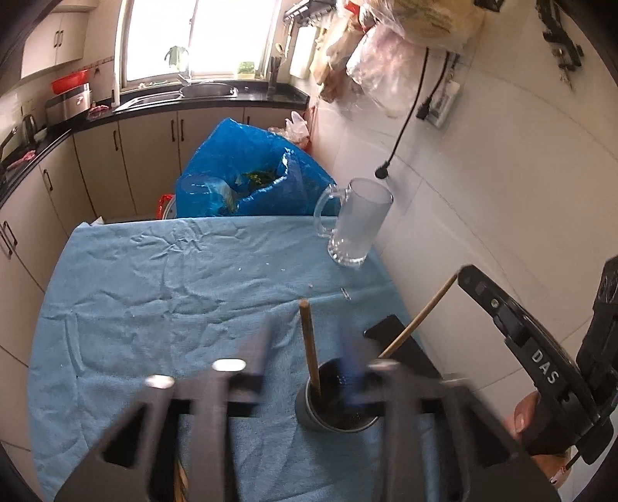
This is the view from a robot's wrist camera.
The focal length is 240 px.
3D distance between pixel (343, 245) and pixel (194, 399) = 39 cm
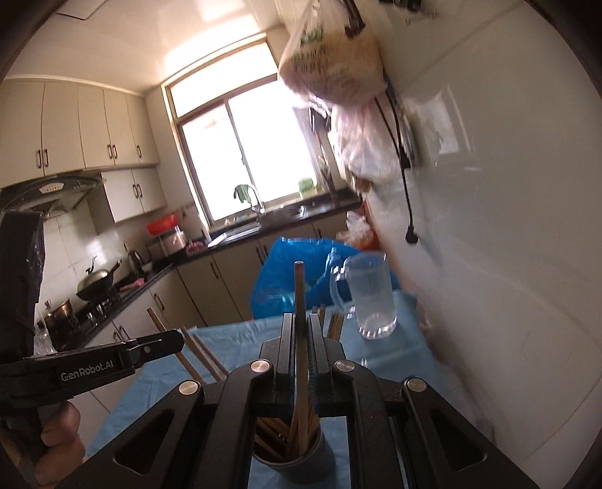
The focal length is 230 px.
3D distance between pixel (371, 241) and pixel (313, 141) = 105 cm
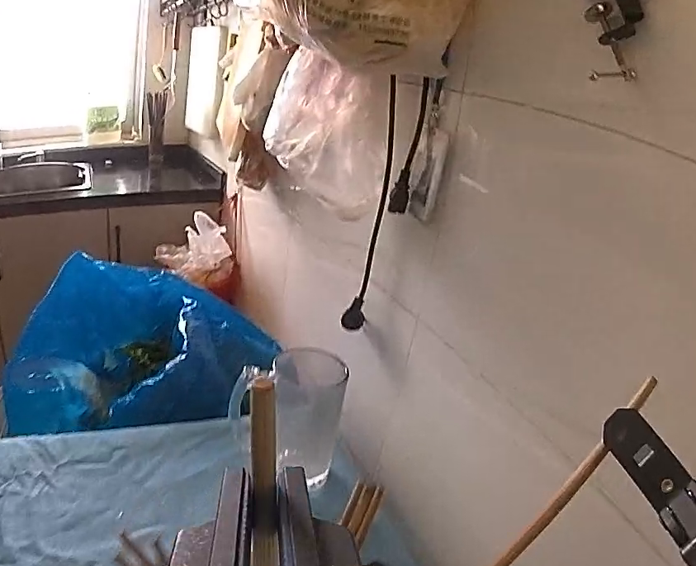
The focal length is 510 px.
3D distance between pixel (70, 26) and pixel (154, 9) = 33 cm
